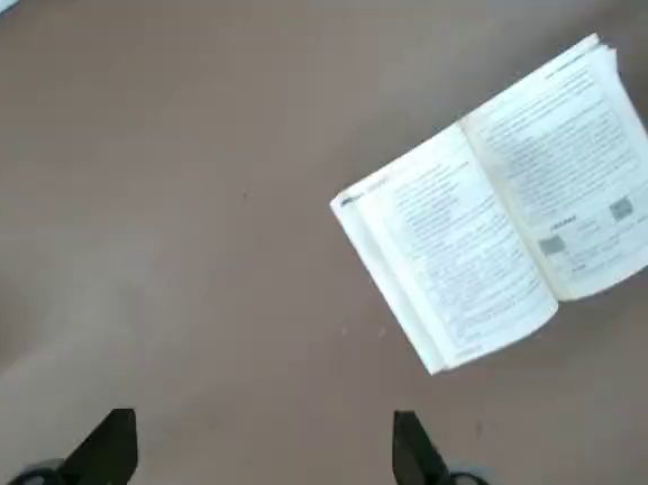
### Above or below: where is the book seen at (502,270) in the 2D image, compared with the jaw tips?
above

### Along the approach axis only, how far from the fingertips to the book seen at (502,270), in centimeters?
31.9 cm

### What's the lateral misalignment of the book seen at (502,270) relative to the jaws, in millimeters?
right 230 mm

